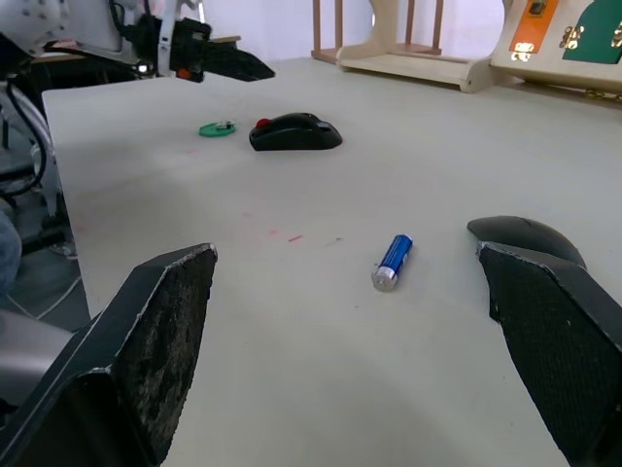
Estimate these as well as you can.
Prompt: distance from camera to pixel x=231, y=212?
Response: 0.308 meters or so.

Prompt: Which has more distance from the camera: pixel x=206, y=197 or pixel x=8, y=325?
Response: That would be pixel x=8, y=325.

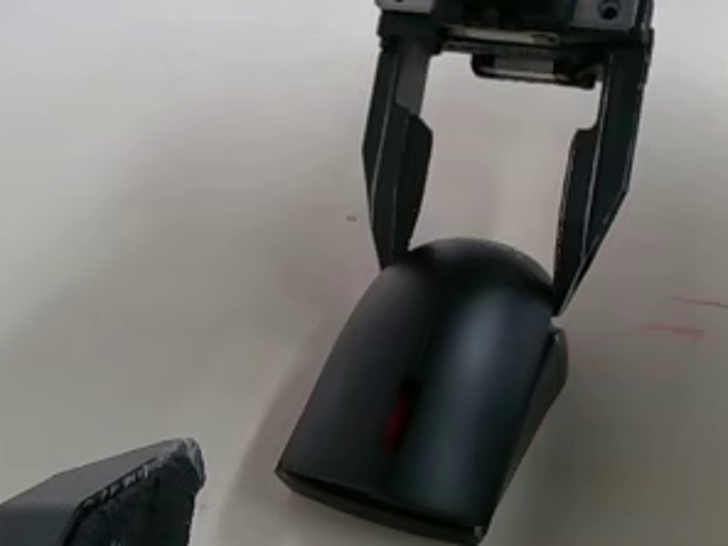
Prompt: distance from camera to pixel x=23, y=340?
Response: 0.316 meters or so.

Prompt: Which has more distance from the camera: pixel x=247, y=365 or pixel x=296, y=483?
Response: That would be pixel x=247, y=365.

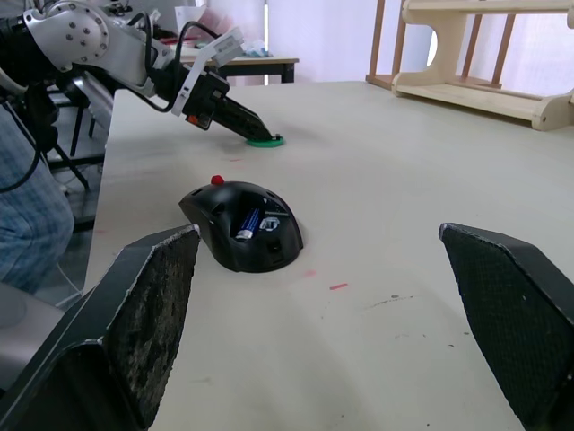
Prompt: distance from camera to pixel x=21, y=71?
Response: 0.334 meters or so.

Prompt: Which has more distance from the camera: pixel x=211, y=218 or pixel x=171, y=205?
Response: That would be pixel x=171, y=205.

